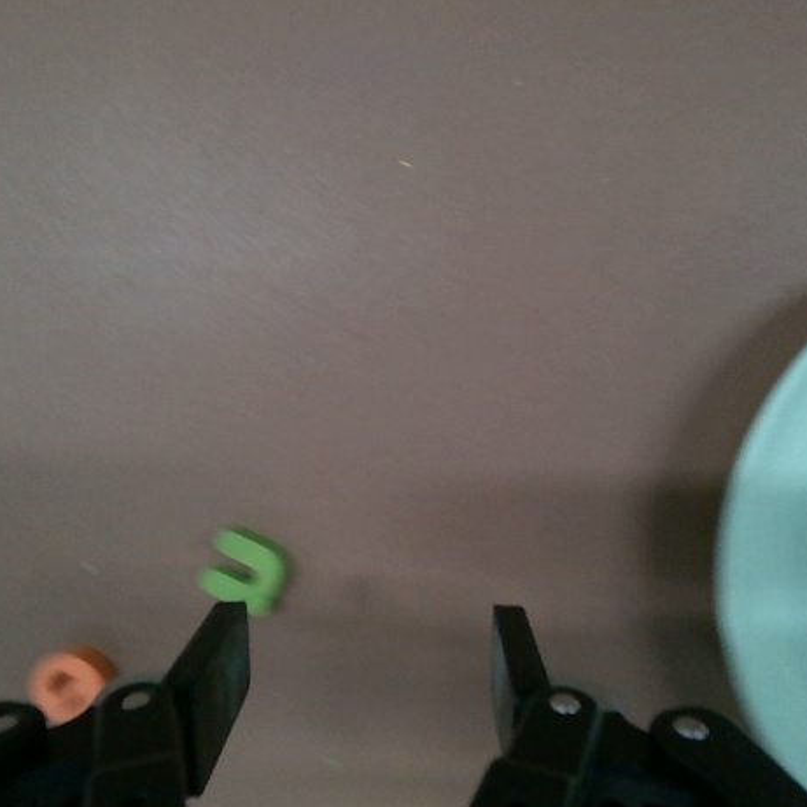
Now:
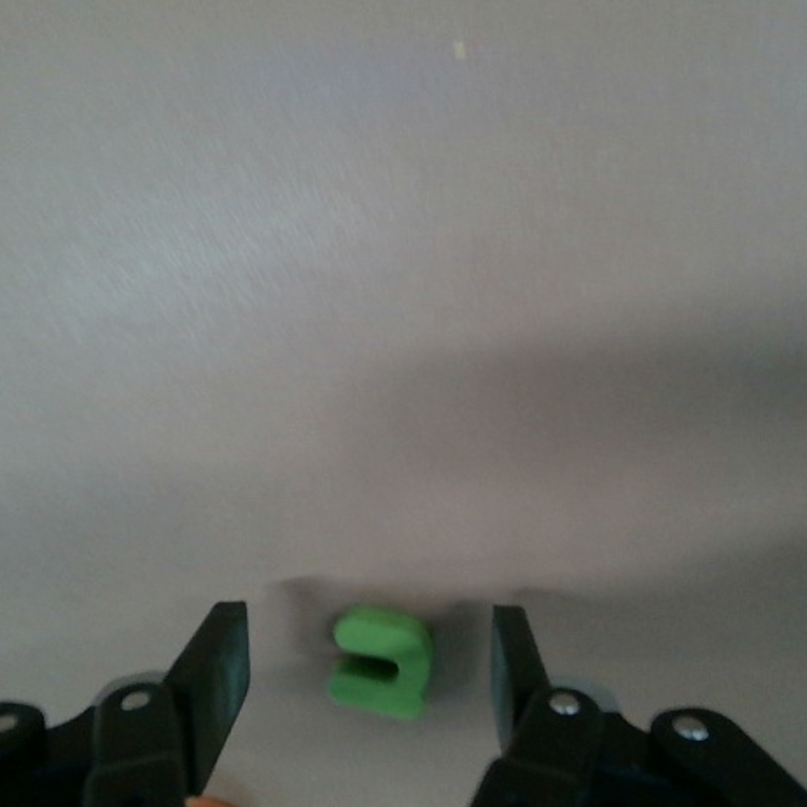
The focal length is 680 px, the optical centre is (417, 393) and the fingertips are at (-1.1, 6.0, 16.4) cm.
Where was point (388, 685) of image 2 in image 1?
[248, 585]
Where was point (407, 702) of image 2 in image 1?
[261, 600]
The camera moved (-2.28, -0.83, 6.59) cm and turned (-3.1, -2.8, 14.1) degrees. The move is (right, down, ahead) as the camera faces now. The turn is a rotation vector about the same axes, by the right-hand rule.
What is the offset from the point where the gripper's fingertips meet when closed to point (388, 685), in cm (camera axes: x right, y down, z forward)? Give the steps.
In image 1: (248, 585)
Lens distortion: small
Without the rotation = (248, 585) rotated by (3.1, 2.8, -14.1) degrees = (331, 575)
Shift in y = 575 - 685 = -110 px
Pixels from centre = 575 - 393 = 182 px
Depth = (focal length * move down - pixels from centre * move ahead) / shift = (680 * (-0.83) - 182 * 6.59) / (-110) = (-564.4 - 1199.38) / (-110) = -1763.78 / (-110) = 16.0 cm
Right of the camera = (x - centre x) * depth / focal length = (388 - 417) * 16.0 / 680 = -0.7 cm
Down from the camera = (y - centre y) * depth / focal length = (685 - 393) * 16.0 / 680 = 6.9 cm
From the fingertips = (right, down, depth) - fingertips = (-0.7, 6.9, 16.0) - (-1.1, 6.0, 16.4) = (0.4, 0.9, -0.4) cm
Between the fingers? yes
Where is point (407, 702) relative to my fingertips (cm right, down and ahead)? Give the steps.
In image 1: (261, 600)
Lens distortion: small
Without the rotation = (261, 600) rotated by (3.1, 2.8, -14.1) degrees = (347, 586)
Shift in y = 586 - 702 = -116 px
Pixels from centre = 586 - 393 = 193 px
Depth = (focal length * move down - pixels from centre * move ahead) / shift = (680 * (-0.83) - 193 * 6.59) / (-116) = (-564.4 - 1271.87) / (-116) = -1836.27 / (-116) = 15.8 cm
Right of the camera = (x - centre x) * depth / focal length = (407 - 417) * 15.8 / 680 = -0.2 cm
Down from the camera = (y - centre y) * depth / focal length = (702 - 393) * 15.8 / 680 = 7.2 cm
From the fingertips = (right, down, depth) - fingertips = (-0.2, 7.2, 15.8) - (-1.1, 6.0, 16.4) = (0.9, 1.2, -0.6) cm
Between the fingers? maybe
